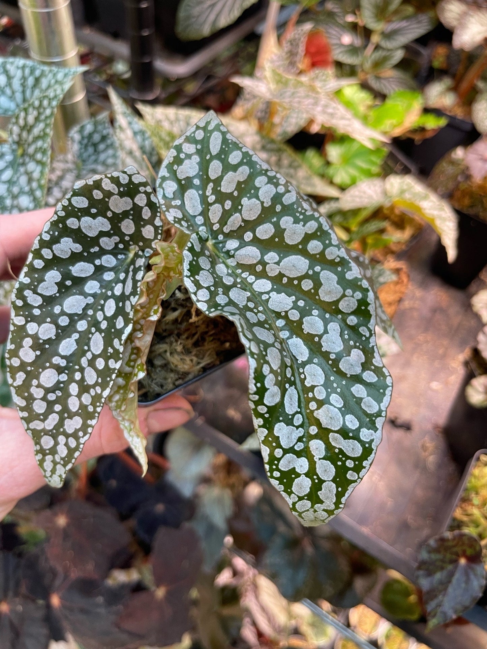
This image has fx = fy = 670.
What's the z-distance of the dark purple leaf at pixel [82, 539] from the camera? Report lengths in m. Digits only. 0.346
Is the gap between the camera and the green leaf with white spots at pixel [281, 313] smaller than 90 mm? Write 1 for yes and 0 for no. 0
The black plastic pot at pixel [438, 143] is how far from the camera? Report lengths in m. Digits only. 0.454
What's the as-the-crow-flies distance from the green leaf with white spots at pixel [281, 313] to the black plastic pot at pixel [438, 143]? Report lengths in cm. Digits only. 29.4
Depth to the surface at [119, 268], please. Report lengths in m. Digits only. 0.225
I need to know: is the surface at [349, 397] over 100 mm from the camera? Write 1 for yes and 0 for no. 1
